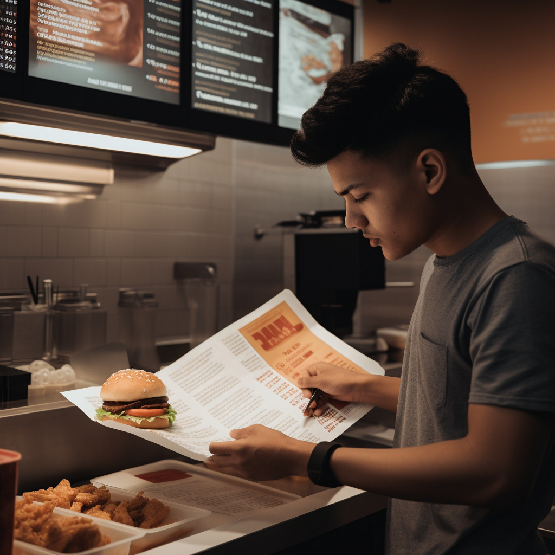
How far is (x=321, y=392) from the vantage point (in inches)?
50.4

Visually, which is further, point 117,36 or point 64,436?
point 117,36

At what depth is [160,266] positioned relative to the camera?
2660 millimetres

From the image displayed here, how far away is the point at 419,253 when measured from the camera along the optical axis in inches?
131

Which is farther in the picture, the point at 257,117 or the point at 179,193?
the point at 179,193

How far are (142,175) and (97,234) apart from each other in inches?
13.9

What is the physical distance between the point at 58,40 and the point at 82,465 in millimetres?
1191

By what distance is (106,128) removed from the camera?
178cm

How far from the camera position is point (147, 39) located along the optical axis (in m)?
1.89

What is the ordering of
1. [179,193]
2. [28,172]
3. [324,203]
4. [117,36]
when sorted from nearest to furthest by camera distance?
[117,36] → [28,172] → [179,193] → [324,203]

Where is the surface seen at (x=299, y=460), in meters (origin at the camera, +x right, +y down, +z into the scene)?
(0.04, 0.29, 0.92)

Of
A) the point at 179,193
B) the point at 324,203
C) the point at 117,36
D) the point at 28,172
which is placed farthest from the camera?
the point at 324,203

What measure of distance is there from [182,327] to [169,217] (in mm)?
526

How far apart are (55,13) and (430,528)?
1649mm

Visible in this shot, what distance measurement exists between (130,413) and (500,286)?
75cm

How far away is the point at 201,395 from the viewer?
1267 millimetres

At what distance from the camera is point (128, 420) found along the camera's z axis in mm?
1139

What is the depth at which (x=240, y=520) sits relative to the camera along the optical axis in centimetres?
104

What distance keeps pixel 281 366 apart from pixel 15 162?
1415 millimetres

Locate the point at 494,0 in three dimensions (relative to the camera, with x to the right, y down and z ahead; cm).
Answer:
(105, -133, 277)

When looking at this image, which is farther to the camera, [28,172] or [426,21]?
[426,21]

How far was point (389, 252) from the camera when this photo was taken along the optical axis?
3.31ft

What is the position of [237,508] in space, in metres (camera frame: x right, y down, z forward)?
(-0.08, 0.47, 1.17)
